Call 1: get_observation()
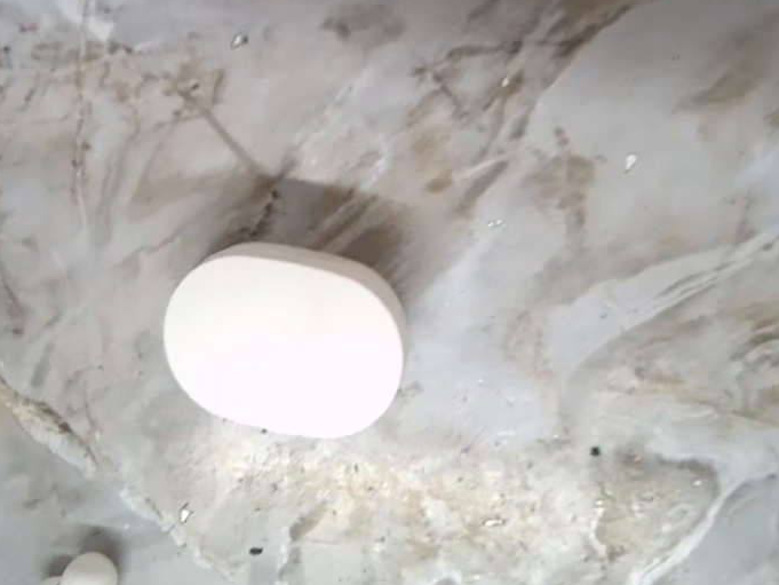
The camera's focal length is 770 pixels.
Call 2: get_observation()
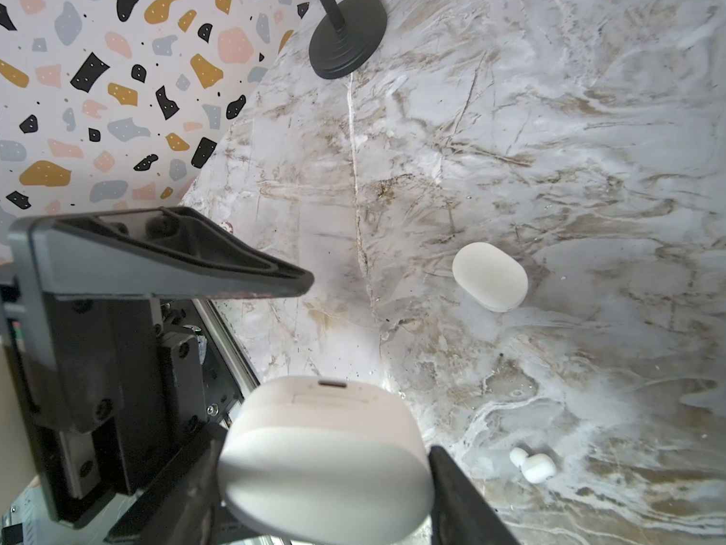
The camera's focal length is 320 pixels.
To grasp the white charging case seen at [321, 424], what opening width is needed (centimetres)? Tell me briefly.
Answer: The real-world width of the white charging case seen at [321, 424] is close to 5.5 cm.
